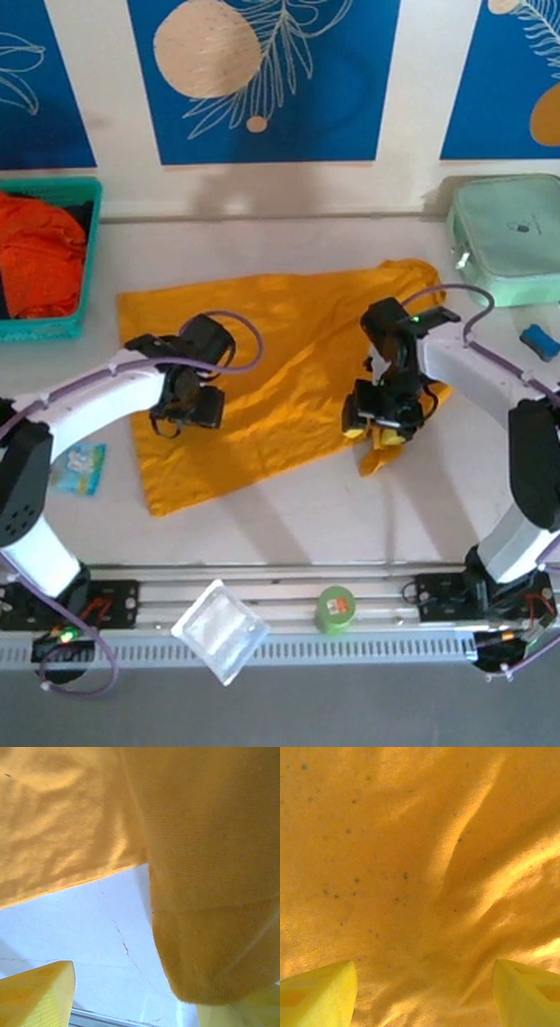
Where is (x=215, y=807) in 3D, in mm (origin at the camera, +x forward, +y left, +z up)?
(92, -29, 31)

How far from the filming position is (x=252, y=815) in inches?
3.53

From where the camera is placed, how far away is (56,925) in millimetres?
185

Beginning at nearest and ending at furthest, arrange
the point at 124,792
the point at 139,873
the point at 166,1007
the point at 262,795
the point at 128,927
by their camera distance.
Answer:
the point at 262,795 → the point at 124,792 → the point at 139,873 → the point at 128,927 → the point at 166,1007

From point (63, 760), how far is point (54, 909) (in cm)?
10.4

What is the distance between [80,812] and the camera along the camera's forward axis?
0.123 meters

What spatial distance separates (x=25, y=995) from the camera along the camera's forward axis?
0.071 m

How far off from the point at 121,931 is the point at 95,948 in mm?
35

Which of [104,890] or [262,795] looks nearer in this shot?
[262,795]

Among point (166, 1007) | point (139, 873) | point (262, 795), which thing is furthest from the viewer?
point (166, 1007)

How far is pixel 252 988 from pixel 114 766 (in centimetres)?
10.3

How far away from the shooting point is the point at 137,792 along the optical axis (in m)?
0.104

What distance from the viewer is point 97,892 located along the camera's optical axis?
0.154 m

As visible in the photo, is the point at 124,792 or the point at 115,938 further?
the point at 115,938

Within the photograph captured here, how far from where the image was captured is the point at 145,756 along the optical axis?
9.9cm

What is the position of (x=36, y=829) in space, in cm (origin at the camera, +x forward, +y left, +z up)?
(13.6, 6.1, 3.4)

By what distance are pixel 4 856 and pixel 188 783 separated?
12.7 centimetres

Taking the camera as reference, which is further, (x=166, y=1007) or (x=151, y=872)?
(x=166, y=1007)

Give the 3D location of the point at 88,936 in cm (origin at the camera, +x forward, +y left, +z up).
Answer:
(18.4, 4.0, -3.9)

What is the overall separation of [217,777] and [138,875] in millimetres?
67

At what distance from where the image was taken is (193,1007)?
0.205 meters

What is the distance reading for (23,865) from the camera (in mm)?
155

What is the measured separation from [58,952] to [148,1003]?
0.097 meters
